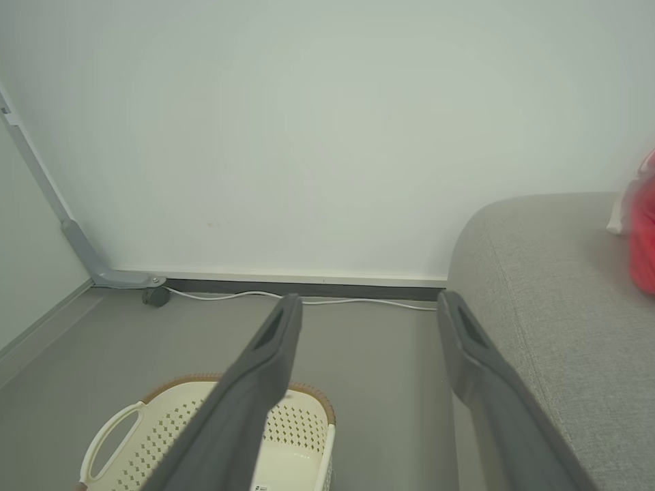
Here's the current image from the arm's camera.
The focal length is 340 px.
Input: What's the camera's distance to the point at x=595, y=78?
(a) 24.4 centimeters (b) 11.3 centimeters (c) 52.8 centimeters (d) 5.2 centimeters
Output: (c)
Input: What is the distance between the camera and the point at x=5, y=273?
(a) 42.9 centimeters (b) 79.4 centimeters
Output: (b)
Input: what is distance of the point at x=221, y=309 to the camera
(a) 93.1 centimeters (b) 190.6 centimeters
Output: (a)
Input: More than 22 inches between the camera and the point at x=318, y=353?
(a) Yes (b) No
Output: (a)
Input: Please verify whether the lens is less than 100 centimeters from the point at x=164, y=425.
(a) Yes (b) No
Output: (a)
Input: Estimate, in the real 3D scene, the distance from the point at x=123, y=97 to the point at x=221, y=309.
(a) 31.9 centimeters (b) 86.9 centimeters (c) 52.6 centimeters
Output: (c)
